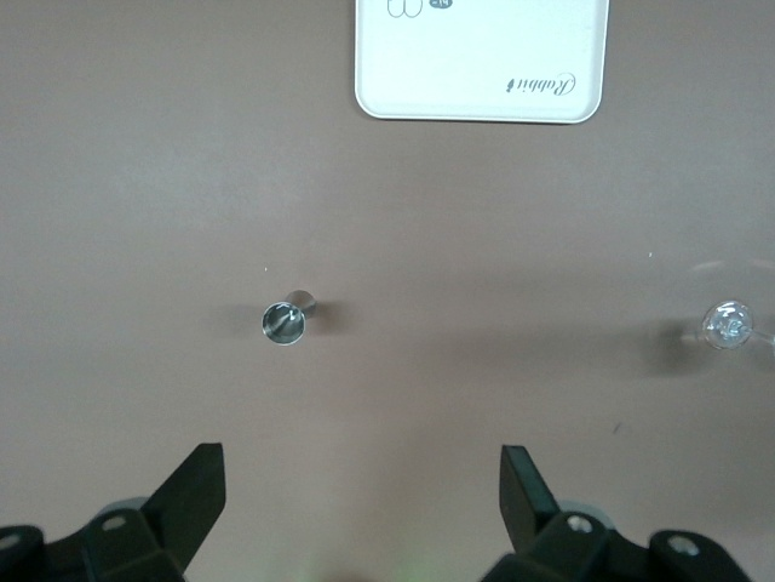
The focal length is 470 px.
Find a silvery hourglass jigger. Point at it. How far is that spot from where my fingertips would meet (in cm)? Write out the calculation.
Where the fingertips would meet: pixel (361, 473), depth ≈ 16.4 cm
Silvery hourglass jigger: pixel (286, 315), depth ≈ 51.7 cm
Forward = object depth - fingertip depth = 51.7 - 16.4 = 35.3 cm
Right of the fingertips ≈ -10.5 cm
Down from the fingertips ≈ -4.1 cm
Straight-line distance = √(forward² + right² + down²) = √(35.3² + (-10.5)² + (-4.1)²) = 37.1 cm
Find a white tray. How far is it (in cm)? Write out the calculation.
Position in the image: (434, 60)
Edge pixels: (355, 61), (603, 61)
Span in the image = 603 - 355 = 248 px
Real span ≈ 31.0 cm
Distance from the camera = focal length · real span / span in the image = 470 · 31.0 / 248 = 58.8 cm
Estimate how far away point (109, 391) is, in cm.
63.6
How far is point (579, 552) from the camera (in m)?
0.096
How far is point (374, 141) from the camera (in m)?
0.594
